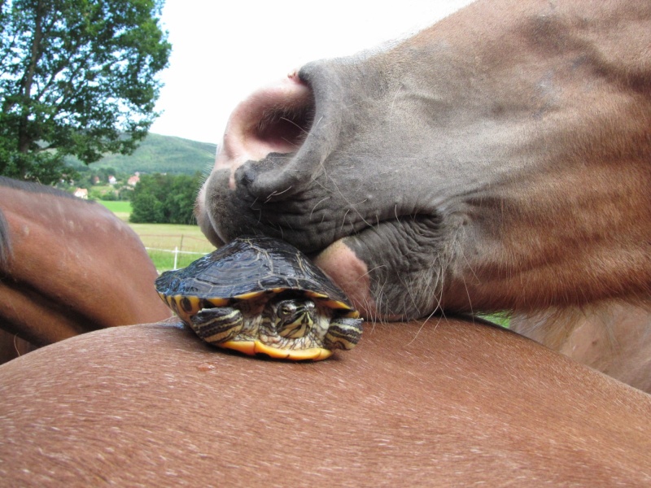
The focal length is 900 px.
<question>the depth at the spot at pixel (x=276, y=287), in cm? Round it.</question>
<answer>That's 53cm.</answer>
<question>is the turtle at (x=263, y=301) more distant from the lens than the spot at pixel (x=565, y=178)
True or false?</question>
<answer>false</answer>
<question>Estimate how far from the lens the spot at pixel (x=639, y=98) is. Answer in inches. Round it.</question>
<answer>The depth is 27in.</answer>
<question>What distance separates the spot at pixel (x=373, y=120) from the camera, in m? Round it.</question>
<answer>About 0.63m from the camera.</answer>
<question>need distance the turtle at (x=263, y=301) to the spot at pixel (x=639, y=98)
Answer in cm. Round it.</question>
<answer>That's roughly 35cm.</answer>
